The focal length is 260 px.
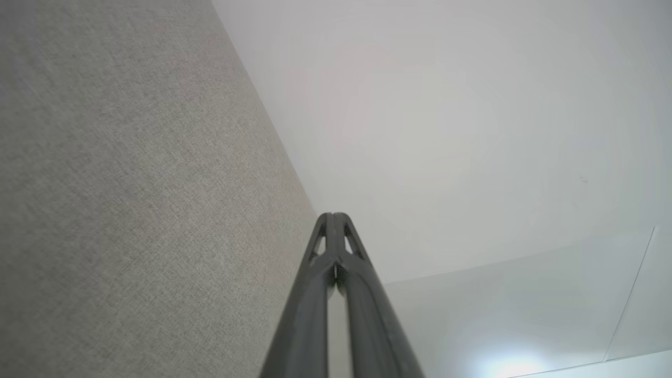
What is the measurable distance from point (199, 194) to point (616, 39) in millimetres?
700

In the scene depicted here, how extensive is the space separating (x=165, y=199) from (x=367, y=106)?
468 mm

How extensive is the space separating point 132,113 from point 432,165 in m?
0.594

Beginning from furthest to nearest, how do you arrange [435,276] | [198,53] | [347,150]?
[435,276] > [347,150] > [198,53]

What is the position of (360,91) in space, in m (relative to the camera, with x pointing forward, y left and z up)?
(0.555, -0.056, 0.194)

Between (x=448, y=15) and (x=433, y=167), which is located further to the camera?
(x=433, y=167)

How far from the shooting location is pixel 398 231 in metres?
0.759

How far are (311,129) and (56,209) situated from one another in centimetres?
51.1

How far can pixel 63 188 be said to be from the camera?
0.130 meters

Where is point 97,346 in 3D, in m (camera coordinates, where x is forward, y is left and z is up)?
(0.127, 0.123, -0.086)

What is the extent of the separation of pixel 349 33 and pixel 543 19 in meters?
0.337

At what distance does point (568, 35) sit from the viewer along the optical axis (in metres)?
0.432

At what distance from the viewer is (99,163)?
15.0 cm

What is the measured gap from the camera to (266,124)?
1.323 feet

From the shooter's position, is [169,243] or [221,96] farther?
[221,96]

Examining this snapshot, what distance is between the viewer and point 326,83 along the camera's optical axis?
1.812ft

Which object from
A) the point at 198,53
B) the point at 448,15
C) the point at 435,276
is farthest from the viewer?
the point at 435,276

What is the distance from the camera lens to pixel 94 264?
0.442 feet

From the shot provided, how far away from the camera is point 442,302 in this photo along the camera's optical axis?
906mm

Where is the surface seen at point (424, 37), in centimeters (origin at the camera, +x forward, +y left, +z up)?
(47.4, -16.8, 26.9)

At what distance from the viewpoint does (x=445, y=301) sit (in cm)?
90.3

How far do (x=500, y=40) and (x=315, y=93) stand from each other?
36.2cm

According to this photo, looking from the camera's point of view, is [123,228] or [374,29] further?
[374,29]
